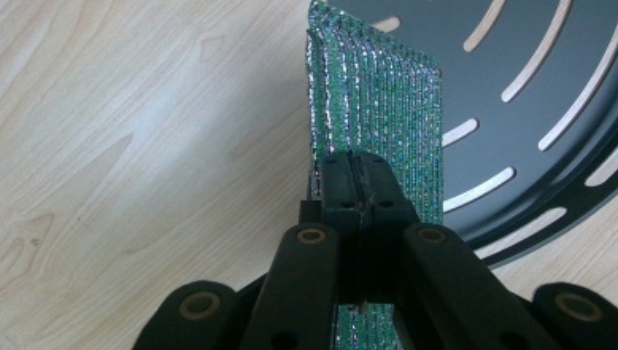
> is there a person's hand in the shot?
no, no hand visible
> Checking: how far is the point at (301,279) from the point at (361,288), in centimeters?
2.9 cm.
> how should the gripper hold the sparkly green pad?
pinch it between the fingers, firm but gentle
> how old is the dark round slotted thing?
can't tell its age from a photo
